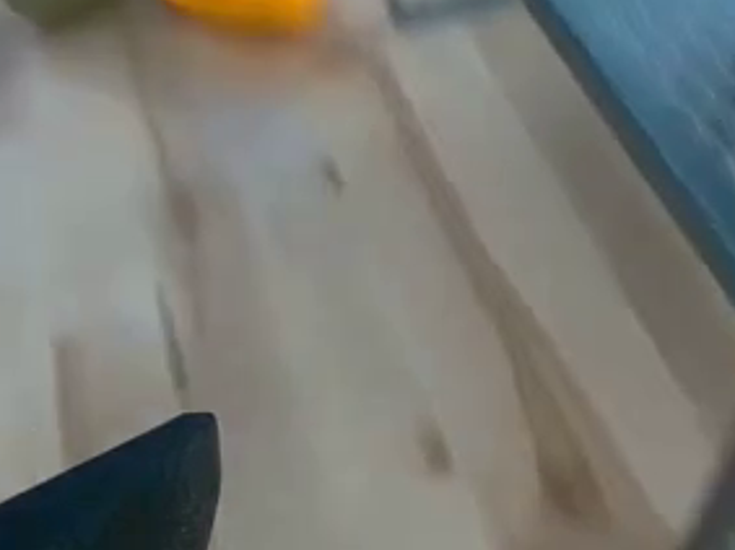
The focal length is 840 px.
Tell me the distance from the camera to the point at (x=162, y=201). Report lengths in mm. Number only.
Answer: 386
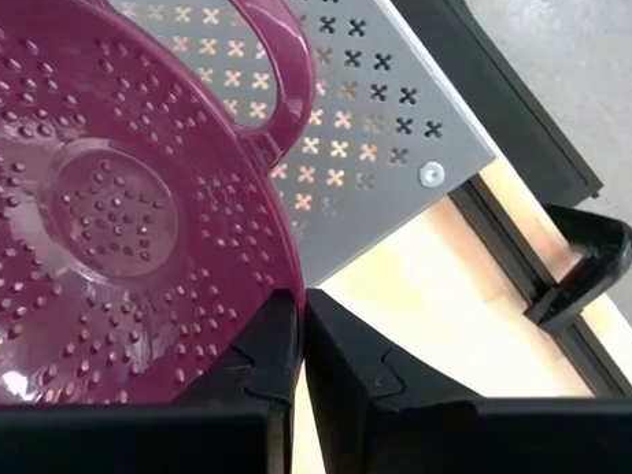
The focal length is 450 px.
Tell me the distance from the camera to the point at (x=294, y=192). Report lengths in mm. Number only.
Answer: 180
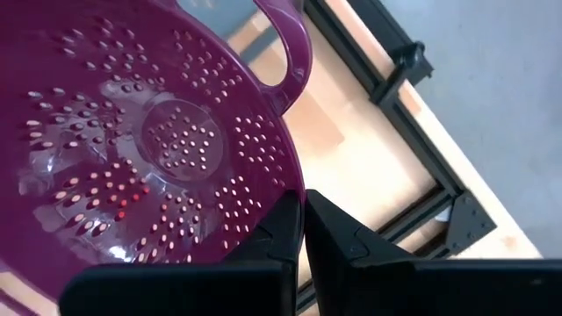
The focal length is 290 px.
Tell me the distance from the camera to the point at (x=59, y=238). Report lengths in mm. Number only.
Answer: 125
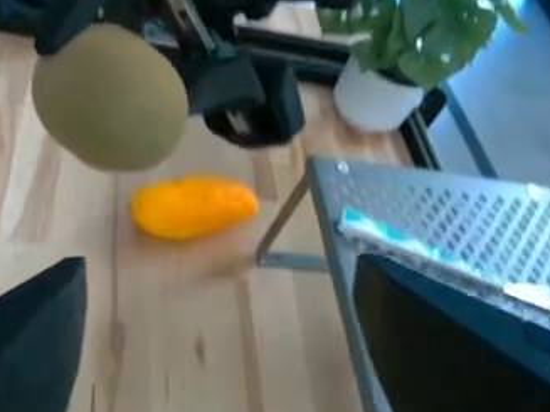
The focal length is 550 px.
Tell me the distance from the camera to the point at (x=162, y=140). Report lengths in mm. Number only.
Answer: 184
